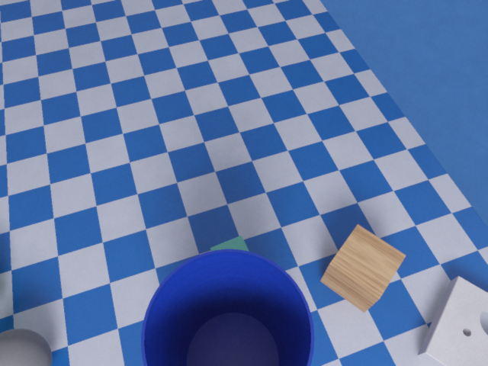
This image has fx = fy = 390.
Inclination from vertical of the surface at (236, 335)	90°
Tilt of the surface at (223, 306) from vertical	9°
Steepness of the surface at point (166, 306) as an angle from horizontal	89°
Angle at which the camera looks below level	59°
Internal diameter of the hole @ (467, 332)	5 millimetres
